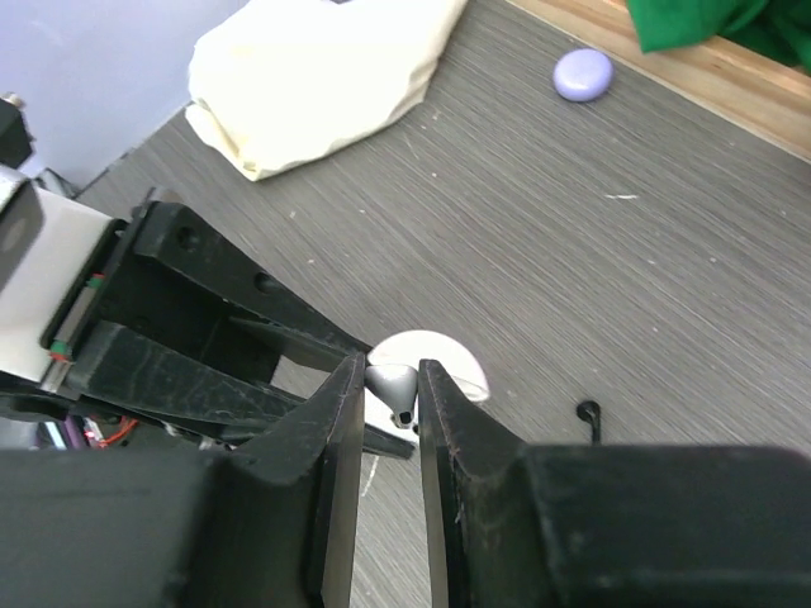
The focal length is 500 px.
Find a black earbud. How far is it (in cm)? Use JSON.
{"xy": [588, 412], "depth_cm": 34.3}
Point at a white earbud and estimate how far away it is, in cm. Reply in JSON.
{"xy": [394, 388], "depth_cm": 16.0}
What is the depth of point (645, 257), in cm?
37.9
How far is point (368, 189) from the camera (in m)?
0.461
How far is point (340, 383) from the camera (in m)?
0.121
